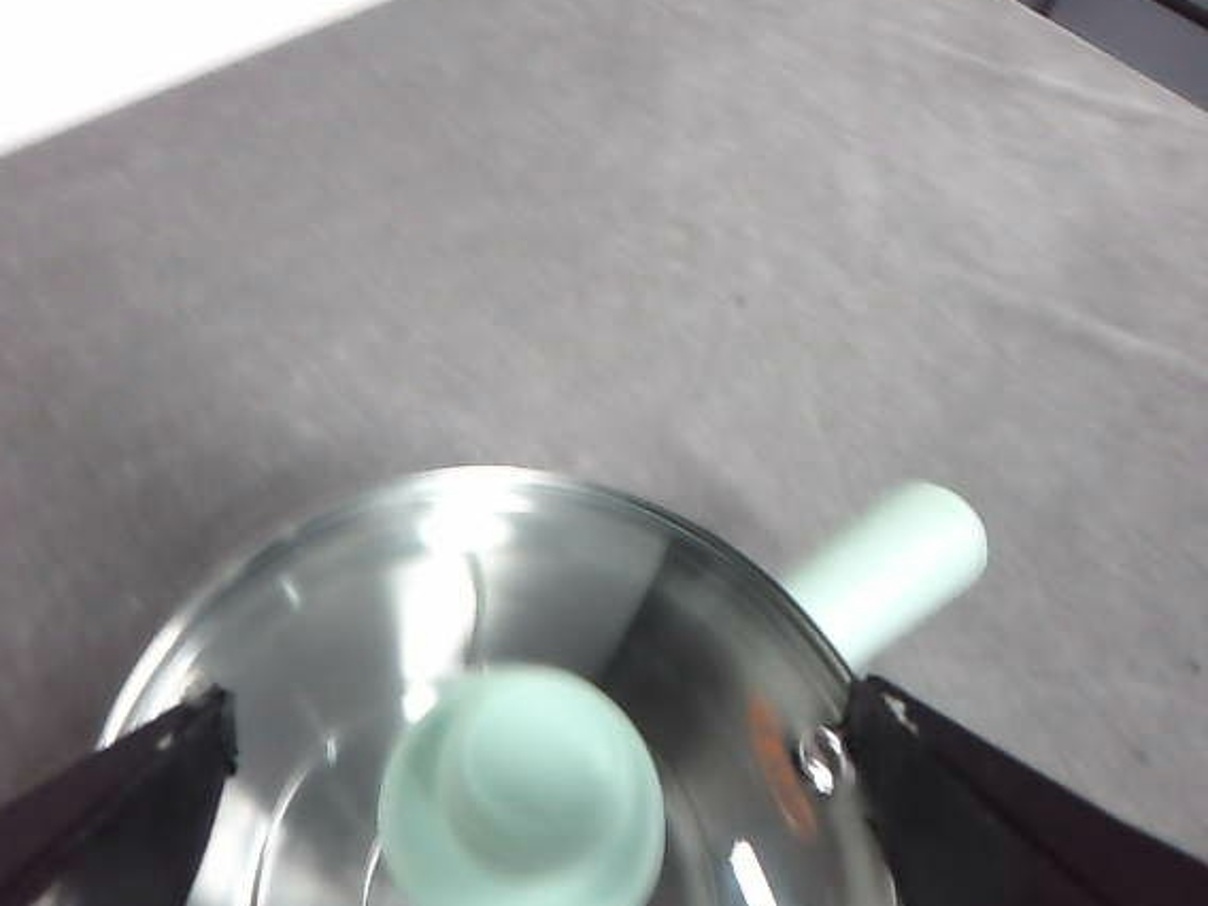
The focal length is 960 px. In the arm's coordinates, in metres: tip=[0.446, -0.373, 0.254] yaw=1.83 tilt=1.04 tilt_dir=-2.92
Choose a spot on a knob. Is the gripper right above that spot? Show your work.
Knob: pixel (522, 821)
Where the gripper would land: (536, 799)
Gap right in the image ≈ -0.002 m
Gap up in the image ≈ -0.003 m
Image right, in the arm's axes = (cos(yaw), sin(yaw)) = (cos(1.83), sin(1.83)) = (-0.256, 0.967)
Image up, in the arm's axes = (-sin(yaw), cos(yaw)) = (-0.967, -0.256)
Move = gap right × image right + gap up × image up = -0.002 × (-0.256, 0.967) + (-0.003) × (-0.967, -0.256) = (0.003, -0.001) m
Target = tip + move = (0.446, -0.373) + (0.003, -0.001) = (0.449, -0.374) m
Distance to move = √(0.003² + (-0.001)²) = 0.003 m
Lined up (within 0.02 m)? 0.003 < 0.02, so yes
